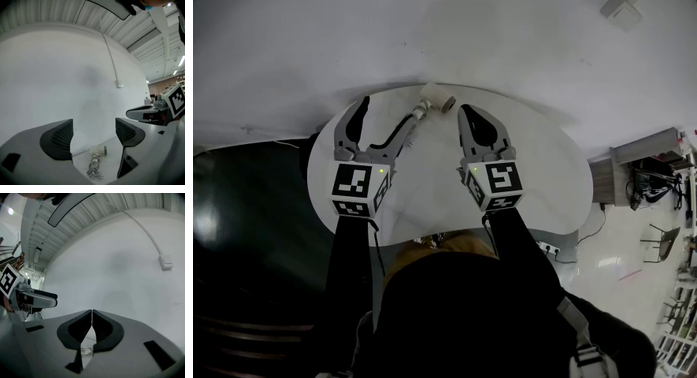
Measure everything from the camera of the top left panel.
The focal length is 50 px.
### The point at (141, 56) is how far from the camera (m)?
1.317 meters or so.

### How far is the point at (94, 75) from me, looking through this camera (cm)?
Depth: 47.6 centimeters.

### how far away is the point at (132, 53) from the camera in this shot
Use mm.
Its depth is about 1168 millimeters.

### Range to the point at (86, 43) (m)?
0.522 meters or so.

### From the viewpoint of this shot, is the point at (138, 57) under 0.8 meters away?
No

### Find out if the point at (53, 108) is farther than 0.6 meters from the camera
No

